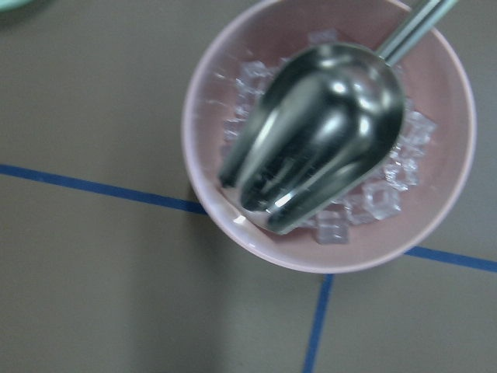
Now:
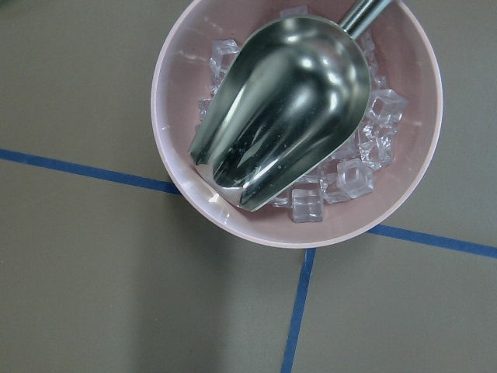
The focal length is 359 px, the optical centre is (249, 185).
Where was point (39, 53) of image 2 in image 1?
[57, 66]
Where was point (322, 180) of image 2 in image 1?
[347, 201]
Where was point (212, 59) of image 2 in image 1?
[238, 80]
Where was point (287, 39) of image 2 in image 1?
[321, 65]
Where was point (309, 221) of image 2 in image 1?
[334, 243]
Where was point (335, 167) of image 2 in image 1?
[360, 188]
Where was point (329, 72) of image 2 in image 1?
[361, 97]
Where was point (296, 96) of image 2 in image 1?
[326, 121]
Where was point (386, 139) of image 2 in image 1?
[413, 161]
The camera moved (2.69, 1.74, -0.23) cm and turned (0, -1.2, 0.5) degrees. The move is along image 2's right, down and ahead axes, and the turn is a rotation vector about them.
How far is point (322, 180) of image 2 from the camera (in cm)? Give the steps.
Same point in image 1: (347, 201)
Lens distortion: small
Without the rotation = (347, 201) rotated by (0, 1.2, -0.5) degrees = (355, 200)
Shift in x = 355 - 322 = 33 px
Pixels from centre = 355 - 249 = 106 px
Depth = (focal length * move right - pixels from centre * move ahead) / shift = (359 * 2.69 - 106 * (-0.23)) / 33 = (965.71 - (-24.38)) / 33 = 990.09 / 33 = 30.0 cm
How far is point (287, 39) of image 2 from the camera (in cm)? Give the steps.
Same point in image 1: (321, 65)
Lens distortion: small
Without the rotation = (321, 65) rotated by (0, 1.2, -0.5) degrees = (328, 64)
Shift in x = 328 - 287 = 41 px
Pixels from centre = 328 - 249 = 79 px
Depth = (focal length * move right - pixels from centre * move ahead) / shift = (359 * 2.69 - 79 * (-0.23)) / 41 = (965.71 - (-18.17)) / 41 = 983.88 / 41 = 24.0 cm
